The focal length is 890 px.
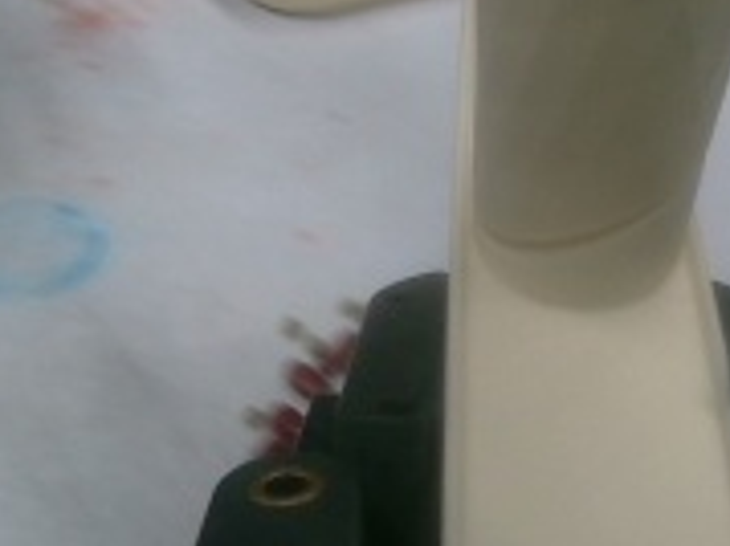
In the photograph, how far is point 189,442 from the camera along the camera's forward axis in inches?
9.13

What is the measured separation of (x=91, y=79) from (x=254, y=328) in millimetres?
141

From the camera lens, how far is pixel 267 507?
7.0 centimetres

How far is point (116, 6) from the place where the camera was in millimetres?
383

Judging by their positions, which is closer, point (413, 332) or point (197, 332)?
point (413, 332)

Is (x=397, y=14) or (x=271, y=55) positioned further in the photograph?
(x=397, y=14)

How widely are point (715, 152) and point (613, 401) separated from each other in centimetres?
26.1

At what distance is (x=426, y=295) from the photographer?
0.339ft

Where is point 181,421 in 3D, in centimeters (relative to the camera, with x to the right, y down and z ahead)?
(-4.7, 3.9, 23.7)

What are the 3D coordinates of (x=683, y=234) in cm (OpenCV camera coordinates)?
(3.5, -0.4, 9.4)

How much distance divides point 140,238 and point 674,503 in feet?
0.77

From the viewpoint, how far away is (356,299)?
10.45 inches

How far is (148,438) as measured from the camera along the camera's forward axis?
0.766 feet

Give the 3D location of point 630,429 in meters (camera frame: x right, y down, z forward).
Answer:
(0.025, 0.015, 0.081)

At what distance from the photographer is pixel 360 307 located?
26.4cm

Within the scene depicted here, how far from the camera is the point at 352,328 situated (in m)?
0.26

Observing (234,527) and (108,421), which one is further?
(108,421)

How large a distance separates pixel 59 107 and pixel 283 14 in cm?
10.0

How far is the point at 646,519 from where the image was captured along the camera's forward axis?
0.07 metres

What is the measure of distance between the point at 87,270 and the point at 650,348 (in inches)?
8.65

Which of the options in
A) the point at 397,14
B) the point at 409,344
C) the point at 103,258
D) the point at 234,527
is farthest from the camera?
the point at 397,14

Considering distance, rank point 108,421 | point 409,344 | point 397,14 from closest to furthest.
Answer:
point 409,344
point 108,421
point 397,14

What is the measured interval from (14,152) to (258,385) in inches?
5.24
